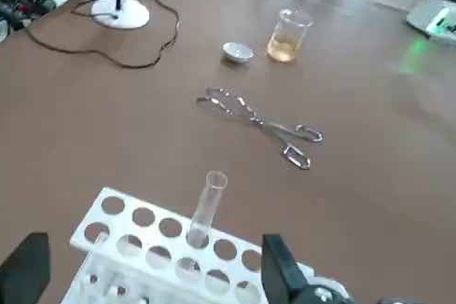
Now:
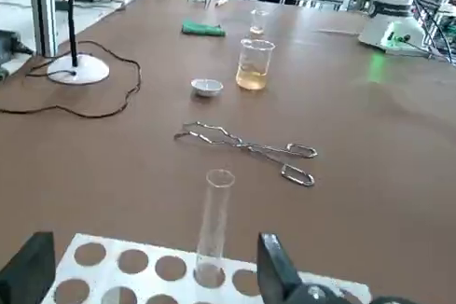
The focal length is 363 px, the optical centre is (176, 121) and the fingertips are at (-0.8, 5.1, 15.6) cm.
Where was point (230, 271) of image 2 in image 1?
[214, 239]
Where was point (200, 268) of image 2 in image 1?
[192, 231]
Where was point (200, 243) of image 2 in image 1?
[196, 214]
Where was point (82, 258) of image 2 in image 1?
[106, 208]
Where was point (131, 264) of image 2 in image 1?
[142, 219]
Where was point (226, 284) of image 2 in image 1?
[208, 248]
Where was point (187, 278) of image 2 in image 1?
[181, 237]
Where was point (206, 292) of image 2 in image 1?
[193, 250]
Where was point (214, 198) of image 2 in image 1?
[209, 194]
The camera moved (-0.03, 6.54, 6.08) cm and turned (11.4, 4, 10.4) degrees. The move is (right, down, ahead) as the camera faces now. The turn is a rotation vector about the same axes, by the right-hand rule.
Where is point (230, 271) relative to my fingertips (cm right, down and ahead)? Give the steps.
Match in image 1: (214, 239)
Lens distortion: small
Corrected for the turn = (214, 239) rotated by (-11.4, -4, -10.4) degrees = (220, 316)
Shift in y = 316 − 271 = 45 px
Pixels from centre = 316 − 121 = 195 px
Depth = (focal length × move down − pixels from centre × move ahead) ÷ shift = (363 × 6.54 − 195 × 6.08) ÷ 45 = (2374.02 − 1185.6) ÷ 45 = 1188.42 ÷ 45 = 26.4 cm
Right of the camera = (x − centre x) × depth ÷ focal length = (230 − 176) × 26.4 ÷ 363 = 3.9 cm
Down from the camera = (y − centre y) × depth ÷ focal length = (271 − 121) × 26.4 ÷ 363 = 10.9 cm
Offset = (right, down, depth) − fingertips = (3.9, 10.9, 26.4) − (-0.8, 5.1, 15.6) = (4.7, 5.8, 10.8) cm
Between the fingers? no
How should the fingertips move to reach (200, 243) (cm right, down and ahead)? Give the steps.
Match in image 1: (196, 214)
Lens distortion: small
Corrected for the turn = (196, 214) rotated by (-11.4, -4, -10.4) degrees = (196, 292)
Shift in y = 292 − 243 = 49 px
Pixels from centre = 292 − 121 = 171 px
Depth = (focal length × move down − pixels from centre × move ahead) ÷ shift = (363 × 6.54 − 171 × 6.08) ÷ 49 = (2374.02 − 1039.68) ÷ 49 = 1334.34 ÷ 49 = 27.2 cm
Right of the camera = (x − centre x) × depth ÷ focal length = (200 − 176) × 27.2 ÷ 363 = 1.8 cm
Down from the camera = (y − centre y) × depth ÷ focal length = (243 − 121) × 27.2 ÷ 363 = 9.1 cm
Offset = (right, down, depth) − fingertips = (1.8, 9.1, 27.2) − (-0.8, 5.1, 15.6) = (2.6, 4.0, 11.6) cm
Between the fingers? no
